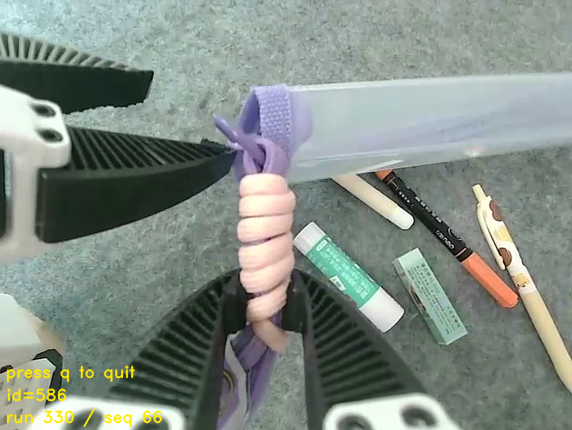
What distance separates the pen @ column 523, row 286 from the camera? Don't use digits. twenty-six centimetres
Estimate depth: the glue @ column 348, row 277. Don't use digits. twenty-five centimetres
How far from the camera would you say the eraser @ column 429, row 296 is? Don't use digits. twenty-five centimetres
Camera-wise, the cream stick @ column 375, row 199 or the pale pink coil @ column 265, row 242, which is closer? the pale pink coil
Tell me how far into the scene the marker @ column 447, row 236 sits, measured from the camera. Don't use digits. twenty-seven centimetres
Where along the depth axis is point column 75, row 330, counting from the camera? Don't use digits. twenty-five centimetres
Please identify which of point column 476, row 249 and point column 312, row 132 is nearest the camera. point column 312, row 132
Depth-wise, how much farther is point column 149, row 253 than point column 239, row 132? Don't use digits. twelve centimetres
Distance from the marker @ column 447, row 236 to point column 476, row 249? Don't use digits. two centimetres
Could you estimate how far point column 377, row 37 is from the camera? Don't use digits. thirty-one centimetres
